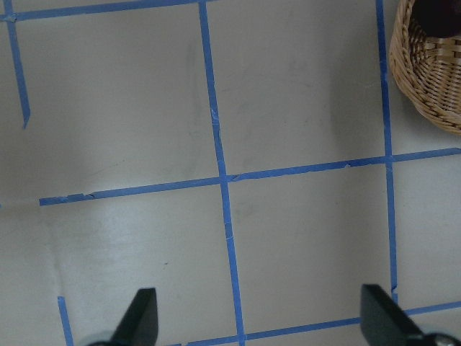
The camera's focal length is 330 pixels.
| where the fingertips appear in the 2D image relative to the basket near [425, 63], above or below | Below. |
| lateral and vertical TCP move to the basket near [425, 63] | Right: 24.3 centimeters and up: 17.5 centimeters. |
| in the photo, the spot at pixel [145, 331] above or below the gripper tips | Below. |
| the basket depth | 44.5 centimeters. |
